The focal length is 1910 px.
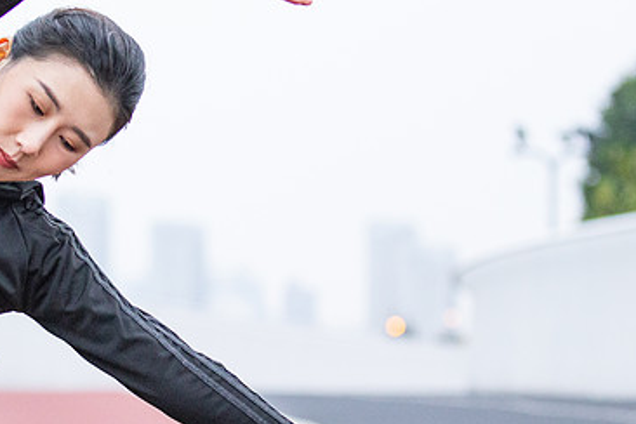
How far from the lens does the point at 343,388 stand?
131ft

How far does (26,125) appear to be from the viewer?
144 inches

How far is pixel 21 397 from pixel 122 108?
19.3 meters

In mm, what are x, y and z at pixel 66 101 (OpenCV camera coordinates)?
(-481, -212, 3635)

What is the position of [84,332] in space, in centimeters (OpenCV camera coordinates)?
(-49, 25, 400)

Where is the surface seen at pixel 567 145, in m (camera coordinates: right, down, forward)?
(5.37, -1.45, 41.78)

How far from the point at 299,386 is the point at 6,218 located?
35.1 m

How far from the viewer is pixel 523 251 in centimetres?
3206

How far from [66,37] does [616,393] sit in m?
22.8

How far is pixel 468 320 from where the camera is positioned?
39040 millimetres

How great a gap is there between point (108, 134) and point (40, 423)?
11.5m

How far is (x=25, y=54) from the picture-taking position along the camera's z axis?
372 cm

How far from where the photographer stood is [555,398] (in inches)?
957

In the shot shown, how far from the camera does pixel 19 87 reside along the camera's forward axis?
12.0ft

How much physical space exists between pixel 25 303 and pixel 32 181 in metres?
0.27

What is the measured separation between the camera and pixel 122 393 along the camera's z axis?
23799 mm

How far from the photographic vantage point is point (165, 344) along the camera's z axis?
4.01 meters
